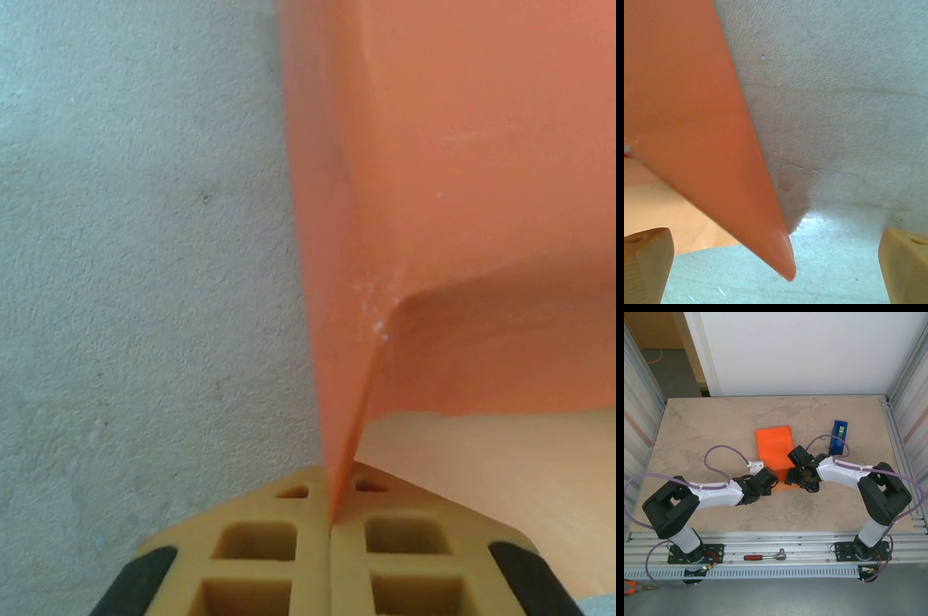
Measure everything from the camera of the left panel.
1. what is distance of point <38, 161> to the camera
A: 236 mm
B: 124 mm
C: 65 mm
B: 124 mm
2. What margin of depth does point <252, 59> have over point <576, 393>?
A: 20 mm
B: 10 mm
A: 20 mm
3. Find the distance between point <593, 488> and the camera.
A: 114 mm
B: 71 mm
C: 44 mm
A: 114 mm
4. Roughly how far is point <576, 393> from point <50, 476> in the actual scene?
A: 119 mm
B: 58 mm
A: 119 mm
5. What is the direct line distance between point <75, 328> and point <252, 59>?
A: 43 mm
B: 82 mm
B: 82 mm
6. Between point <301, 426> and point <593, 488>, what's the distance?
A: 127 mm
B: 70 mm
B: 70 mm
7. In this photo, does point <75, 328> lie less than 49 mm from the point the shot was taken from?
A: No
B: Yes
A: No
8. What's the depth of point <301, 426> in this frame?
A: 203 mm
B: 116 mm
B: 116 mm
